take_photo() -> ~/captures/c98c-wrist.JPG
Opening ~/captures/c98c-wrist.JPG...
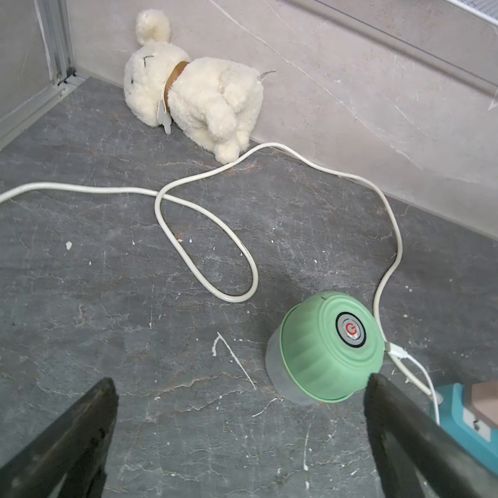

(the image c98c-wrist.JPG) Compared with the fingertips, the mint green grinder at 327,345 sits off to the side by 71 millimeters to the right.
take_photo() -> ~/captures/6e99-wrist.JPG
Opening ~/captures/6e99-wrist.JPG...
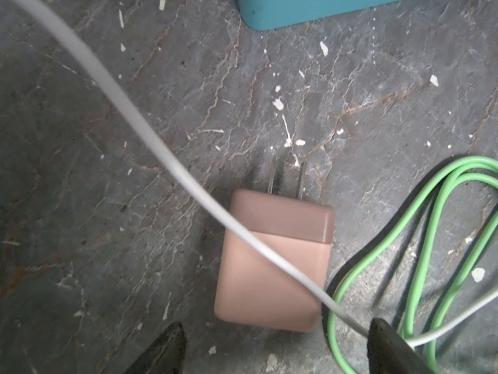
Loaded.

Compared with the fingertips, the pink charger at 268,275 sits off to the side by 3 millimeters to the left.
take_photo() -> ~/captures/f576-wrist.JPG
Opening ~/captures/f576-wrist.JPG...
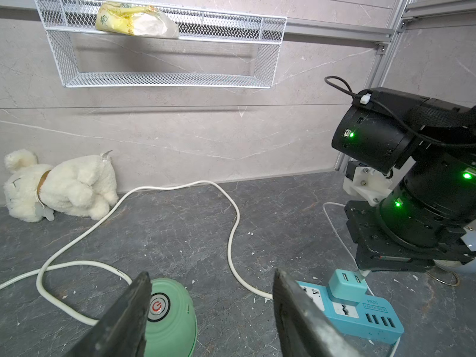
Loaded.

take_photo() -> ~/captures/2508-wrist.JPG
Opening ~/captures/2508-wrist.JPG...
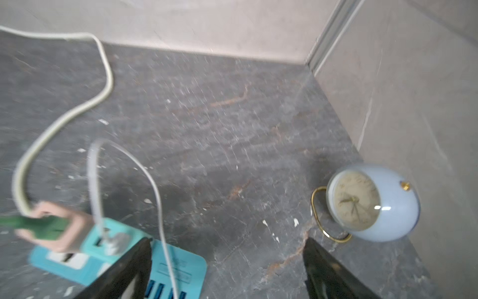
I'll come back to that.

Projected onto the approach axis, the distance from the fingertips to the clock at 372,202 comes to 90 millimeters.
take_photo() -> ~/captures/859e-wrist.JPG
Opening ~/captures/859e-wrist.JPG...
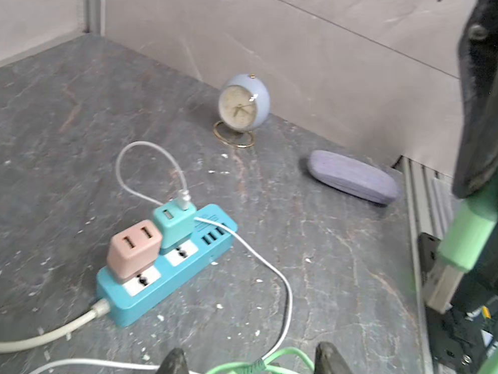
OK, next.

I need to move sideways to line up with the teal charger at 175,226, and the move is 75 millimeters to the left.
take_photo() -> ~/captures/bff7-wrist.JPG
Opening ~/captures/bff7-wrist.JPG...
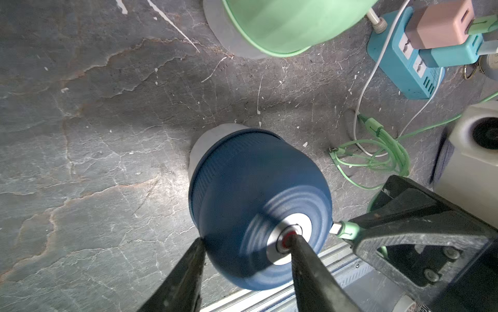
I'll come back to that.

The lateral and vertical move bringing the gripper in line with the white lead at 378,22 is 163 millimeters to the right and 121 millimeters up.
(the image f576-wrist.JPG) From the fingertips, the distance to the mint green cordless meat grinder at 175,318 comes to 166 millimeters.
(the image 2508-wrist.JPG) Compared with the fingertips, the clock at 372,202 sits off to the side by 168 millimeters to the right.
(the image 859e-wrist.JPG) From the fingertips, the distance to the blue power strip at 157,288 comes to 254 millimeters.
